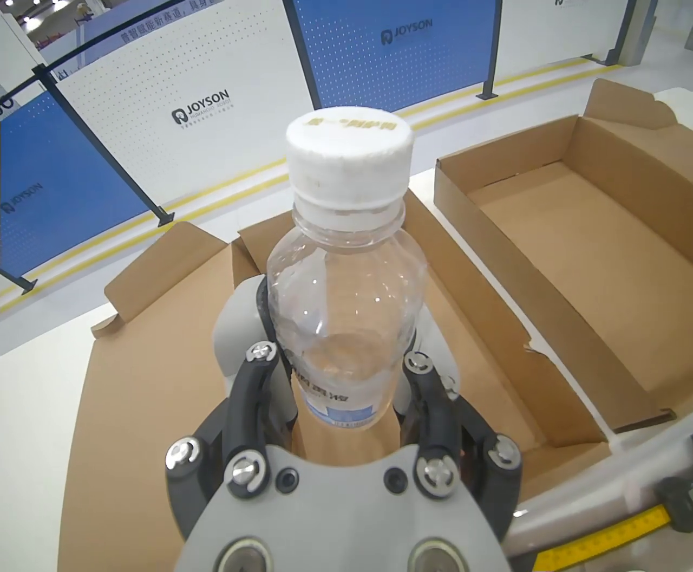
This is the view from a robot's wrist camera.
1. The box floor @ (345,445) is it farther from camera than the bottle @ (347,293)? Write 1 for yes and 0 for no.
1
2. Point (163,98) is it farther from camera than point (451,103)? Write 1 for yes and 0 for no.
0
3. Point (169,86) is it farther from camera than point (491,127)? Write 1 for yes and 0 for no.
0
4. Point (168,287) is it farther from camera than point (509,51)? Write 1 for yes and 0 for no.
0
5. Tell me the distance from the viewpoint to point (344,93).
about 6.2 feet
6. Please give distance of the bottle @ (347,293) from point (491,127).
about 8.1 feet
